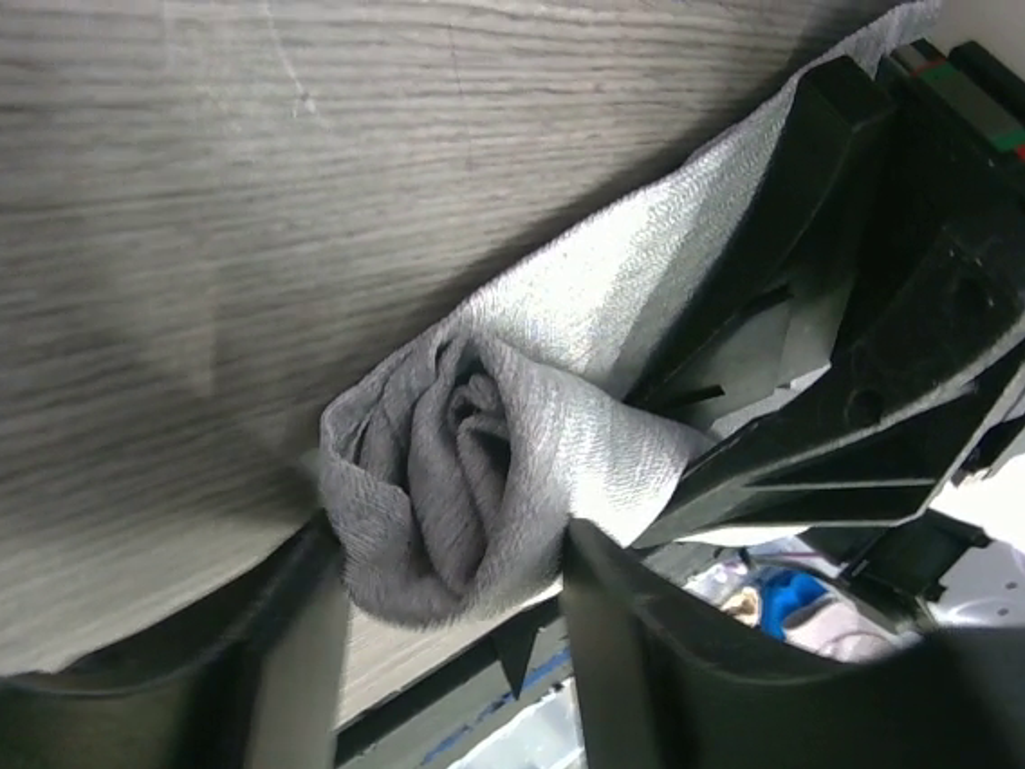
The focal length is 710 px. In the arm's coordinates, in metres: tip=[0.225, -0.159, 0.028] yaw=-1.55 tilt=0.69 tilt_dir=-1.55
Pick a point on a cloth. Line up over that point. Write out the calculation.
Cloth: pixel (491, 434)
Spot straight below the gripper: (454, 524)
Gap right in the image ≈ 0.010 m
Gap up in the image ≈ 0.021 m
Image right, in the arm's axes = (cos(yaw), sin(yaw)) = (cos(-1.55), sin(-1.55)) = (0.021, -1.000)
Image up, in the arm's axes = (-sin(yaw), cos(yaw)) = (1.000, 0.021)
Move = gap right * image right + gap up * image up = 0.010 * (0.021, -1.000) + 0.021 * (1.000, 0.021) = (0.021, -0.010) m
Target = tip + move = (0.225, -0.159) + (0.021, -0.010) = (0.246, -0.169) m
Distance to move = sqrt(0.021^2 + (-0.010)^2) = 0.023 m
Already lined up (within 0.02 m)? 0.023 >= 0.02, so no
